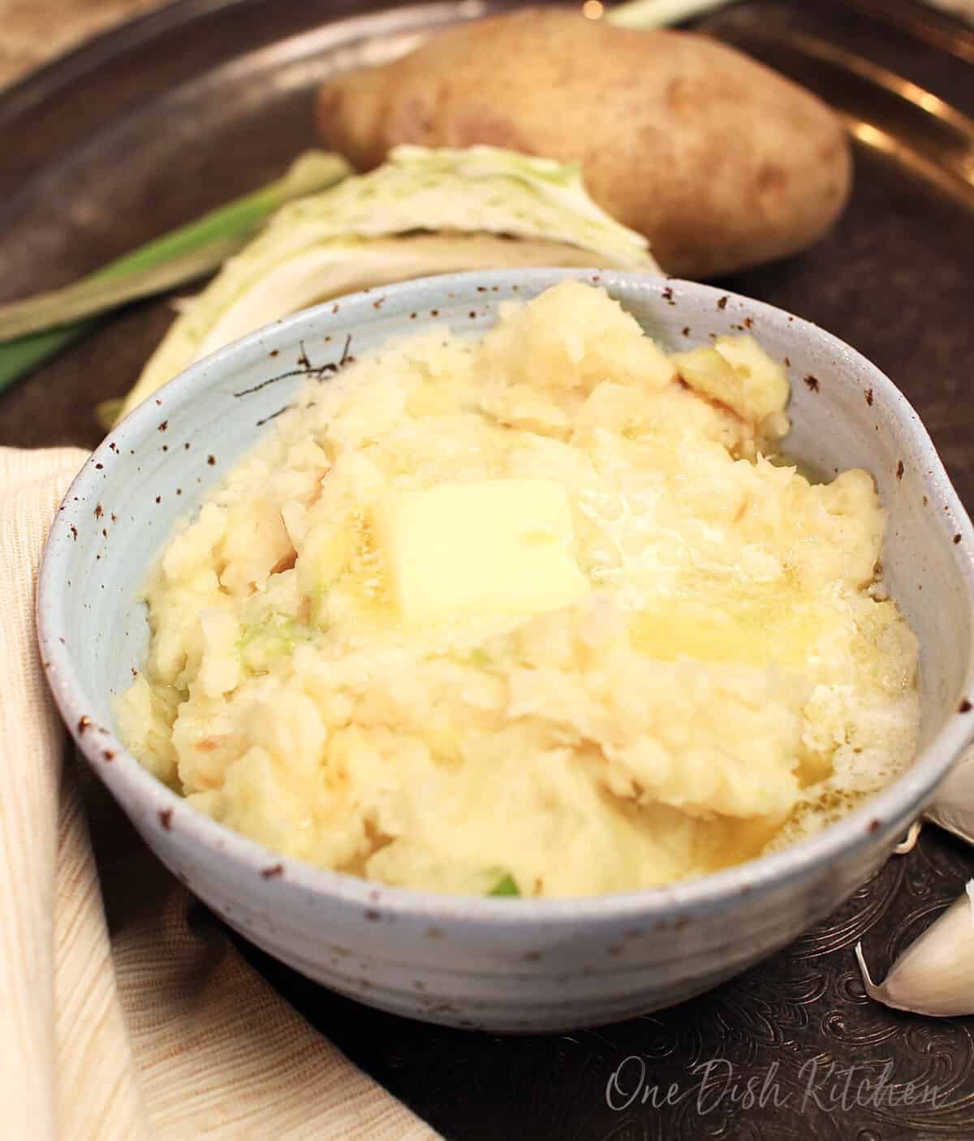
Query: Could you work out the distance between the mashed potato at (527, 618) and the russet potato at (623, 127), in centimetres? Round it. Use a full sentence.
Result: Taking depth into account, the mashed potato at (527, 618) and the russet potato at (623, 127) are 17 centimetres apart.
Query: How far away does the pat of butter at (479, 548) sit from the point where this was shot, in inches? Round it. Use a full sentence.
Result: In camera coordinates, the pat of butter at (479, 548) has a depth of 11 inches.
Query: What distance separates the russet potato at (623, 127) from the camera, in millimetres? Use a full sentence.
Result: The estimated depth of the russet potato at (623, 127) from the camera is 410 millimetres.
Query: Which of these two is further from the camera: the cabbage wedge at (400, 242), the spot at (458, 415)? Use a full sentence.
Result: In terms of distance to the camera, between the cabbage wedge at (400, 242) and the spot at (458, 415) the larger belongs to the cabbage wedge at (400, 242).
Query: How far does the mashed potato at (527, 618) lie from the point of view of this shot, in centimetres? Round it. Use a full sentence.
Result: The mashed potato at (527, 618) lies at roughly 27 centimetres from the camera.
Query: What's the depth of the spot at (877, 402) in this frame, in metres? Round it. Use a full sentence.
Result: The spot at (877, 402) appears at a camera distance of 0.29 metres.
